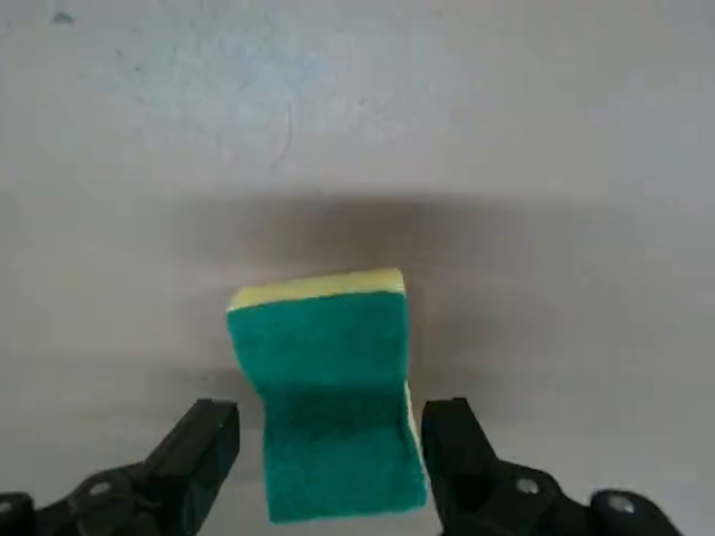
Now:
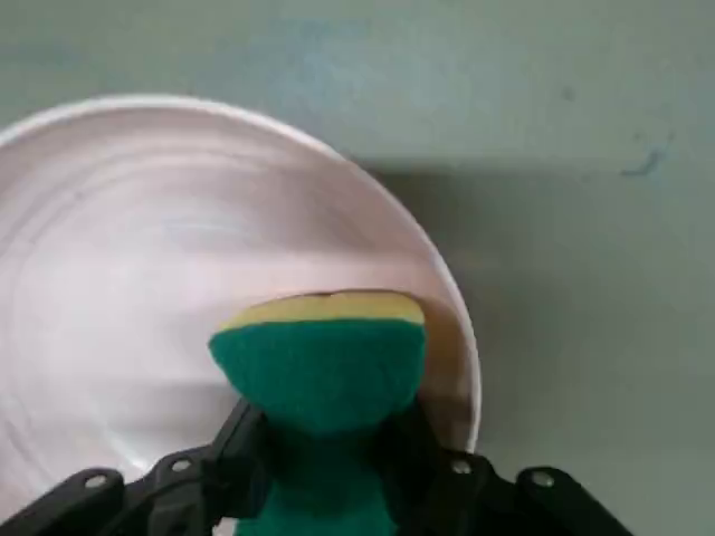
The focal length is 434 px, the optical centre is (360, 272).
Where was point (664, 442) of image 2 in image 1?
[62, 316]
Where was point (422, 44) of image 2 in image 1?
out of view
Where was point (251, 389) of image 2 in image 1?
moved
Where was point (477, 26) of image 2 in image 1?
out of view
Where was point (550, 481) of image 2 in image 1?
on the gripper
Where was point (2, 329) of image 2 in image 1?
out of view
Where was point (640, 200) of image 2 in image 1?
out of view
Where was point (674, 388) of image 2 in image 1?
[55, 263]
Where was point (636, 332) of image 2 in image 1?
[7, 207]
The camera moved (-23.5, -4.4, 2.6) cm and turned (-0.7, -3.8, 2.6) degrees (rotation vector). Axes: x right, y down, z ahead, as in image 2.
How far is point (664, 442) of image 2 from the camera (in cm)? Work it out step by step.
In image 1: (62, 316)
Lens distortion: small
Corrected for the turn = (62, 316) rotated by (0.7, 3.8, -2.6) degrees = (105, 321)
Disparity in x = 105 - 664 = -559 px
Pixels from centre = 105 - 360 = -255 px
Depth = (focal length * move right - pixels from centre * move ahead) / disparity = (434 * (-23.5) - (-255) * 2.6) / (-559) = (-10199 - (-663)) / (-559) = -9536 / (-559) = 17.1 cm
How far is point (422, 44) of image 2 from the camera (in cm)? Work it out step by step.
In image 1: out of view, so can't triangulate
Estimated depth ≈ 13.7 cm
